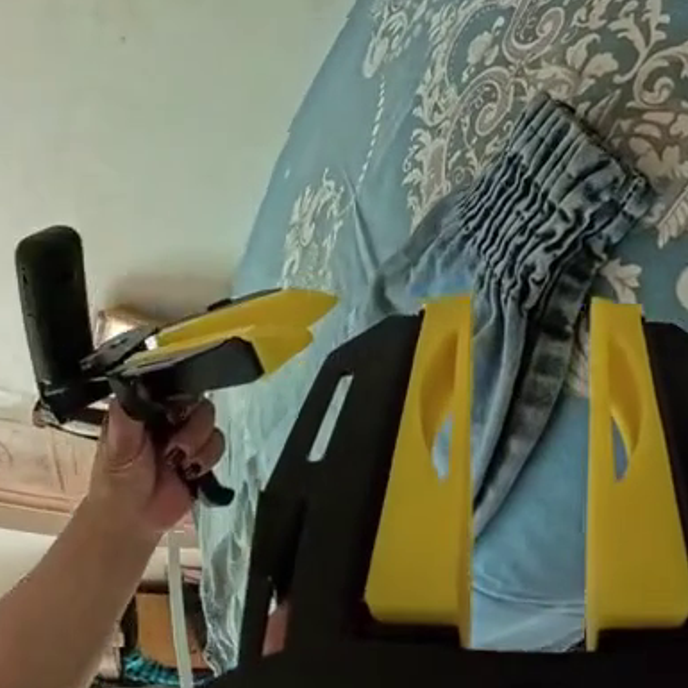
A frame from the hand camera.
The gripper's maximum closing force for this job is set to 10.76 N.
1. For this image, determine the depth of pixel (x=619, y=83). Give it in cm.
approx. 21.2 centimeters
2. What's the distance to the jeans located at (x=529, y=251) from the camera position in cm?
approx. 21.6 centimeters
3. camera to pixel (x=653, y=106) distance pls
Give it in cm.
approx. 18.9 centimeters
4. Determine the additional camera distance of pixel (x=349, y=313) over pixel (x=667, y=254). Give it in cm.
approx. 33.8 centimeters
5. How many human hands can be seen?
One hand
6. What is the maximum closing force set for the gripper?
The maximum closing force is set to 10.76 N.
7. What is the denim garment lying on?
It is lying on a blue bedspread with a pale floral pattern.
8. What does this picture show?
A person's hand holds a black and yellow gripper near a bed with a piece of clothing on it, while another gripper's yellow jaws fill the foreground.
